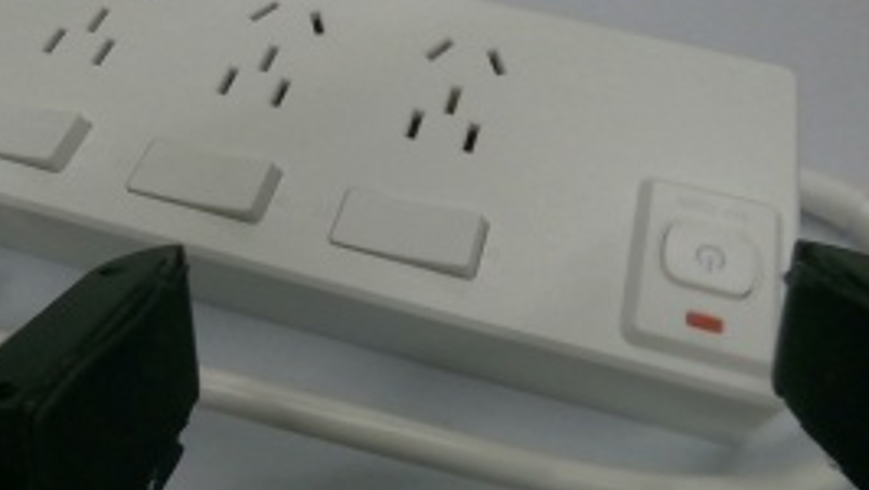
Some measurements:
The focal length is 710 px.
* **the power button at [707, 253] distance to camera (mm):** 139
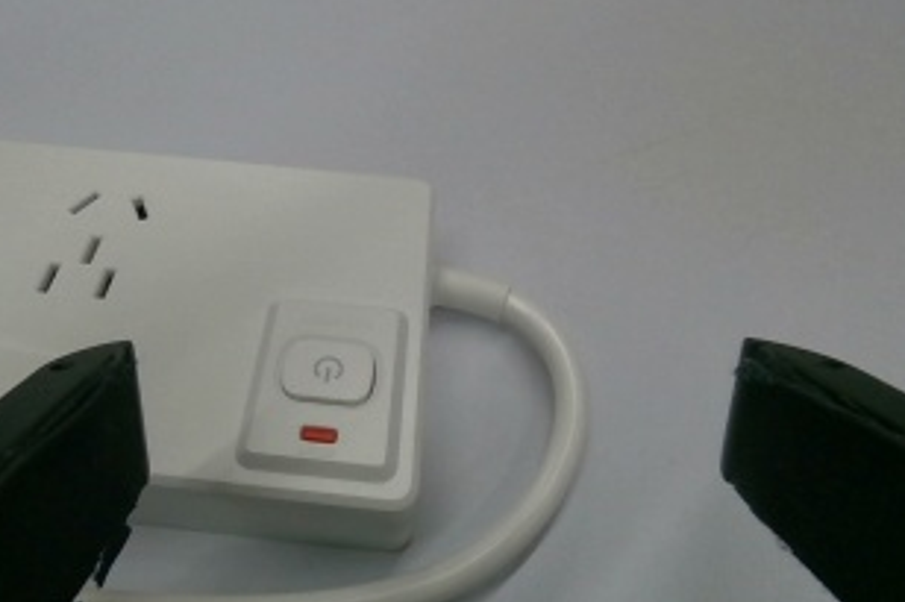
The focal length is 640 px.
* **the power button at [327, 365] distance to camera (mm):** 126
